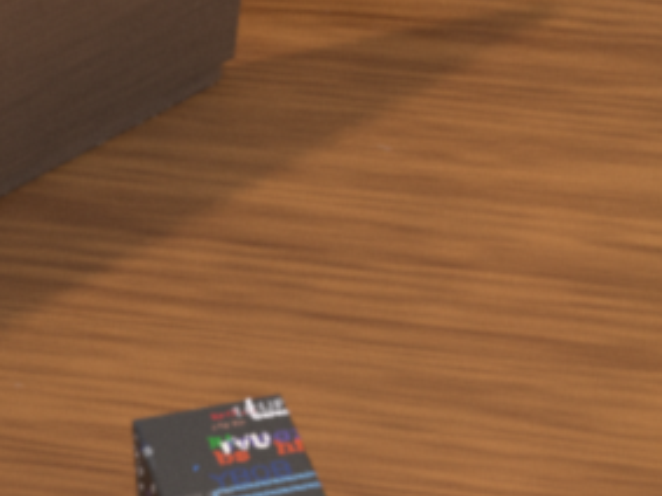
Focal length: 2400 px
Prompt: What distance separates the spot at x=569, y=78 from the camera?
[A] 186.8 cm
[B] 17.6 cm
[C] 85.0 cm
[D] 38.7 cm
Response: [C]

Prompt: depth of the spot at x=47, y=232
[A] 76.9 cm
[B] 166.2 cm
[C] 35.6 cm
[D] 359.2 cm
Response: [A]

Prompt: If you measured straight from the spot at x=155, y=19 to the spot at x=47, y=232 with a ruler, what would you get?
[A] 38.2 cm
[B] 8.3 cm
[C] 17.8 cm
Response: [B]

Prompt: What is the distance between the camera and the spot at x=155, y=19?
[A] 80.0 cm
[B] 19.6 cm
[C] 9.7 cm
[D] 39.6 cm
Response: [A]

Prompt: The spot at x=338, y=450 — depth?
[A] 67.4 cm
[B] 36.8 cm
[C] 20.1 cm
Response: [A]

